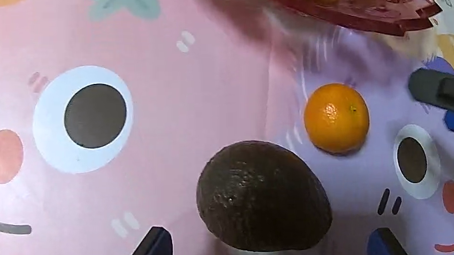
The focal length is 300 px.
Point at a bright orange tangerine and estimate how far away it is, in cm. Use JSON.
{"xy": [336, 118], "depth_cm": 17.9}
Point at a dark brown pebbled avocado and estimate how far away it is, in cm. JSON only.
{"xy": [263, 195], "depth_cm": 12.8}
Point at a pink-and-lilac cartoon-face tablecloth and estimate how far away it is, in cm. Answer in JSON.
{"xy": [76, 213], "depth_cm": 14.3}
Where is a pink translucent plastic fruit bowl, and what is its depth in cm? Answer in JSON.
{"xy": [364, 18], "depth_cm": 15.5}
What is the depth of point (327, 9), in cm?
14.5
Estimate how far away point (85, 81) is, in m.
0.158
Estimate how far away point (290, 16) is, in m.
0.224
